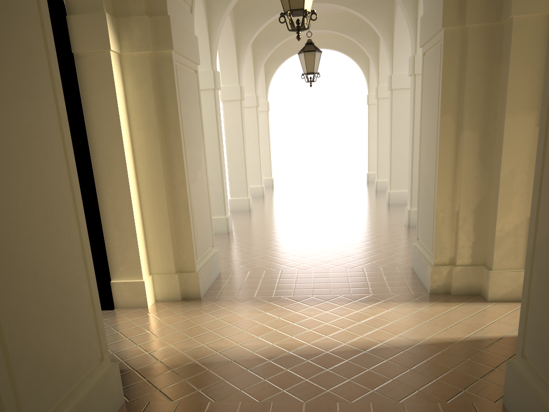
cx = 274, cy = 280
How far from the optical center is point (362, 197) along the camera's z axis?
700 inches

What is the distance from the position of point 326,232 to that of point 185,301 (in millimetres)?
5503

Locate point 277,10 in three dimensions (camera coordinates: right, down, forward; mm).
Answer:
(89, -8182, 14238)

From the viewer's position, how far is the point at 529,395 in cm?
359

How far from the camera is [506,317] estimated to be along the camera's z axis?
19.6 ft

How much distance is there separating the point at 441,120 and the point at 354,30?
13.4m

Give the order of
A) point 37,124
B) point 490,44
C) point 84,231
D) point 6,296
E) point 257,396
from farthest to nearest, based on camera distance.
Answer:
1. point 490,44
2. point 257,396
3. point 84,231
4. point 37,124
5. point 6,296

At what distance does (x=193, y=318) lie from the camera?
659cm

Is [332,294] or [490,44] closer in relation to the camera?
[490,44]

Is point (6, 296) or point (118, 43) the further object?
point (118, 43)

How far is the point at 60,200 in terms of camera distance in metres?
3.62

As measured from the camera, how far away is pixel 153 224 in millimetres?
7073

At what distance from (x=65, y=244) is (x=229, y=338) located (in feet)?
8.64

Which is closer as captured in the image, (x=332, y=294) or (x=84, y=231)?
(x=84, y=231)

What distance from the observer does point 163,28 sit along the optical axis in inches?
248

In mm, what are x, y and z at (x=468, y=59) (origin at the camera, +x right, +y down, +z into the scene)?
(2485, -2833, 6020)

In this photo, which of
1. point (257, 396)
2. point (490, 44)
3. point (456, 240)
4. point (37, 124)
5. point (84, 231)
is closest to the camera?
point (37, 124)

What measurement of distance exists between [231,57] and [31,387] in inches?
541

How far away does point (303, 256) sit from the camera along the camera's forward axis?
9586 mm

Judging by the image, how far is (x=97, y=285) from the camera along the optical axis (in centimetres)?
701

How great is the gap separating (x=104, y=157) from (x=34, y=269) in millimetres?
3719

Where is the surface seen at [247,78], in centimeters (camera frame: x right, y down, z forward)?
(-104, -793, 1835)

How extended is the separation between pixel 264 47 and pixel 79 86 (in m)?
13.6
